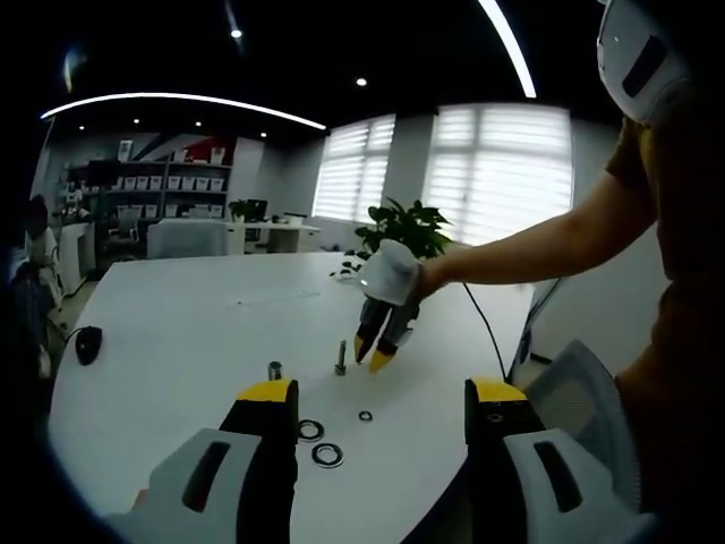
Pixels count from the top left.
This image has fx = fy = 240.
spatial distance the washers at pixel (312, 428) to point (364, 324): 0.175 m
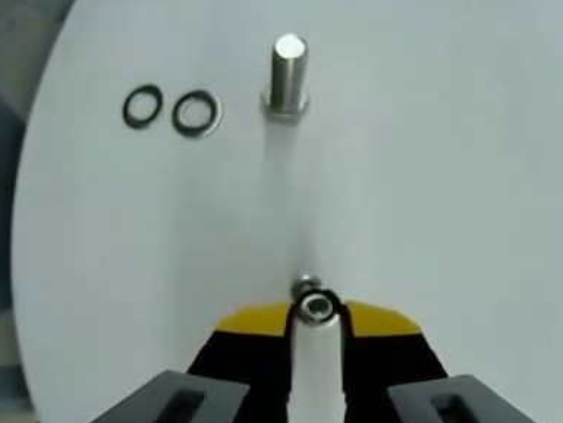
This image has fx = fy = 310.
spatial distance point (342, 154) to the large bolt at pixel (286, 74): 0.069 m
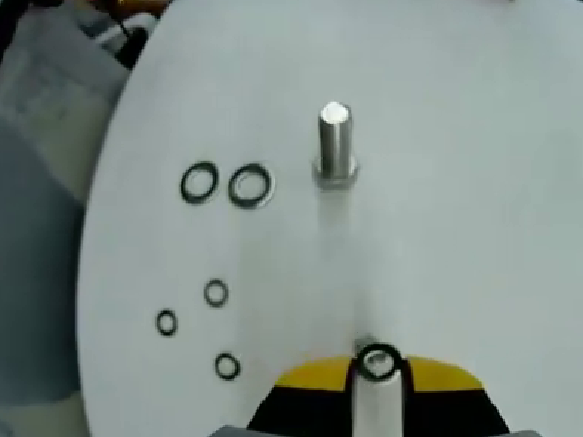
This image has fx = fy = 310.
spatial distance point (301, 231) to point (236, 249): 0.046 m
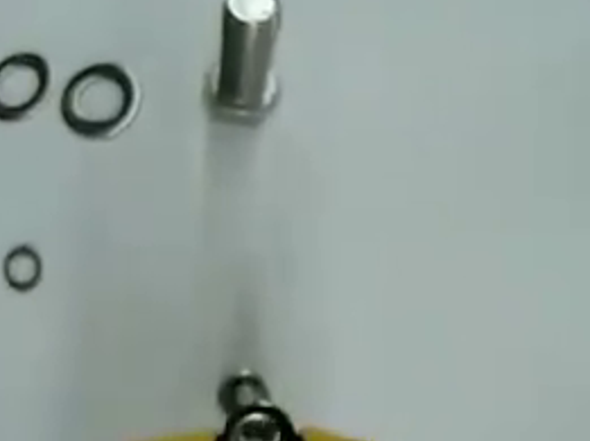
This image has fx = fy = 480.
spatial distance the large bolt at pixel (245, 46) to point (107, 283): 0.103 m
